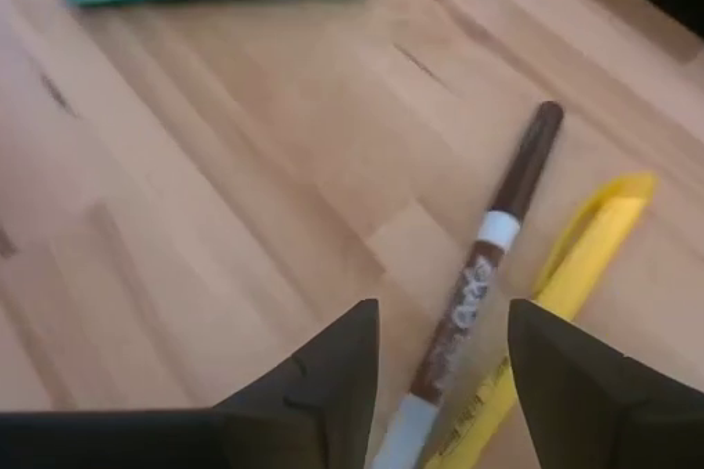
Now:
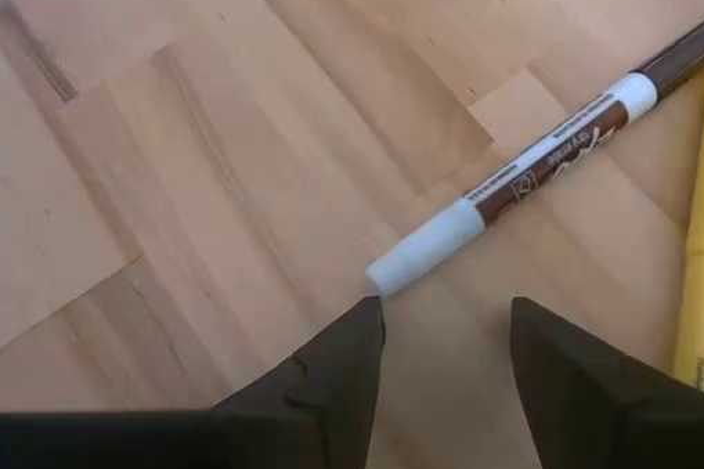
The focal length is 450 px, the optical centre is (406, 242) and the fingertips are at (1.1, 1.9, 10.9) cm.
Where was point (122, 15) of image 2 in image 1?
[61, 181]
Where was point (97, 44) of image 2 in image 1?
[37, 207]
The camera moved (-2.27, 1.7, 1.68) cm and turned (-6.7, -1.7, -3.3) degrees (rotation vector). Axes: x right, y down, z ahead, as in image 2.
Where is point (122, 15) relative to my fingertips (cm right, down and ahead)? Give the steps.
Same point in image 1: (61, 181)
Lens distortion: small
Without the rotation = (61, 181) rotated by (6.7, 1.7, 3.3) degrees = (79, 109)
Shift in y = 109 − 15 = 94 px
Pixels from centre = 109 − 242 = -133 px
Depth = (focal length × move down − pixels from centre × move ahead) / shift = (450 × 1.7 − (-133) × 1.68) / 94 = (765 − (-223.44)) / 94 = 988.44 / 94 = 10.5 cm
Right of the camera = (x − centre x) × depth / focal length = (122 − 406) × 10.5 / 450 = -6.6 cm
Down from the camera = (y − centre y) × depth / focal length = (15 − 242) × 10.5 / 450 = -5.3 cm
From the fingertips = (right, down, depth) − fingertips = (-6.6, -5.3, 10.5) − (1.1, 1.9, 10.9) = (-7.7, -7.2, -0.4) cm
Between the fingers? no
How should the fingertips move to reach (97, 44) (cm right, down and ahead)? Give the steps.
Same point in image 1: (37, 207)
Lens distortion: small
Without the rotation = (37, 207) rotated by (6.7, 1.7, 3.3) degrees = (56, 134)
Shift in y = 134 − 44 = 90 px
Pixels from centre = 134 − 242 = -108 px
Depth = (focal length × move down − pixels from centre × move ahead) / shift = (450 × 1.7 − (-108) × 1.68) / 90 = (765 − (-181.44)) / 90 = 946.44 / 90 = 10.5 cm
Right of the camera = (x − centre x) × depth / focal length = (97 − 406) × 10.5 / 450 = -7.2 cm
Down from the camera = (y − centre y) × depth / focal length = (44 − 242) × 10.5 / 450 = -4.6 cm
From the fingertips = (right, down, depth) − fingertips = (-7.2, -4.6, 10.5) − (1.1, 1.9, 10.9) = (-8.3, -6.5, -0.4) cm
Between the fingers? no
